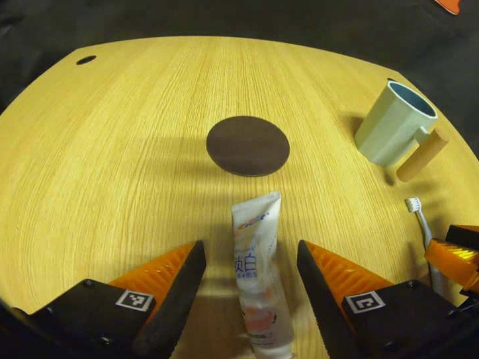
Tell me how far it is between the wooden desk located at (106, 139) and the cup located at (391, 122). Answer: approx 12.1 inches
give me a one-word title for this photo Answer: toiletries
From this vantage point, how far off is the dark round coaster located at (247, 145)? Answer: 8.4 inches from the camera.
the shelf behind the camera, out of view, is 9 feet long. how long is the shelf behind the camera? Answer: it's 9 feet long.
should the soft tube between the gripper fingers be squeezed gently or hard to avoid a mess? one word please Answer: gently
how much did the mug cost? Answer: i can't tell the mug's price from a photo.
